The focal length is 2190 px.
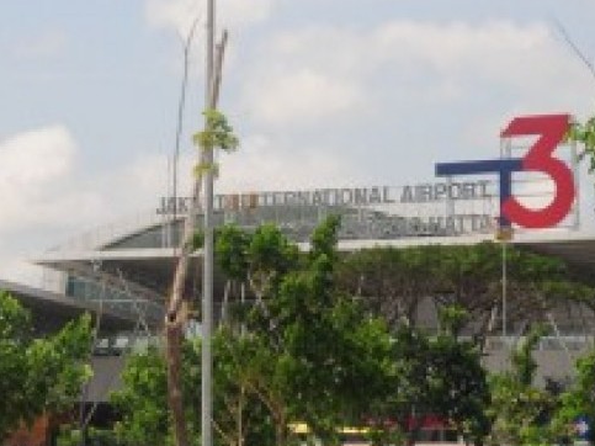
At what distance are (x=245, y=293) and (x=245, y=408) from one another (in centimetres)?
292

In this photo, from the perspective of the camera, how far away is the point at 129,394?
5241 cm

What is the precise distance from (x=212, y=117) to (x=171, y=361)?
3.91 m

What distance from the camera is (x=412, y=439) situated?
7222 centimetres

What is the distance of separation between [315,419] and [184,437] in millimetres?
3204

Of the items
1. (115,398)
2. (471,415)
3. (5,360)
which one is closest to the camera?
(5,360)

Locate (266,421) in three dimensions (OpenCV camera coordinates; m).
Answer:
(-0.55, 3.58, 39.39)

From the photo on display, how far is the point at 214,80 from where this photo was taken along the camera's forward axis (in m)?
35.0

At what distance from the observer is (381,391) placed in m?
37.7

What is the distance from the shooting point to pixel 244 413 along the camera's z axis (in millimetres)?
39156

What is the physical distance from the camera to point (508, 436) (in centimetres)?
6089

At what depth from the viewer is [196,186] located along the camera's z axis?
34709mm

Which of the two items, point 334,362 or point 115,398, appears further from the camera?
point 115,398

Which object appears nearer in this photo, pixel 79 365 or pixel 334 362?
pixel 334 362

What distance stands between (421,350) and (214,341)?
114 ft

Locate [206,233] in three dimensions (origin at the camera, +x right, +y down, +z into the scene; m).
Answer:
(-1.45, 0.17, 34.89)

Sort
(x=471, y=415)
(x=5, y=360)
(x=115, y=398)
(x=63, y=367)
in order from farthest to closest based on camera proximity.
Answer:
(x=471, y=415), (x=115, y=398), (x=63, y=367), (x=5, y=360)

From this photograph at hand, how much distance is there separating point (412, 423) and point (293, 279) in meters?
41.2

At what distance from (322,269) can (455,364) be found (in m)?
37.6

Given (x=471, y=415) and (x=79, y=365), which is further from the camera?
(x=471, y=415)

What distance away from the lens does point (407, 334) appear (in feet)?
242

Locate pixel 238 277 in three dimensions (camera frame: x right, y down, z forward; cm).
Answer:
(-102, 94, 3767)

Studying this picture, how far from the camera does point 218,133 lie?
1334 inches
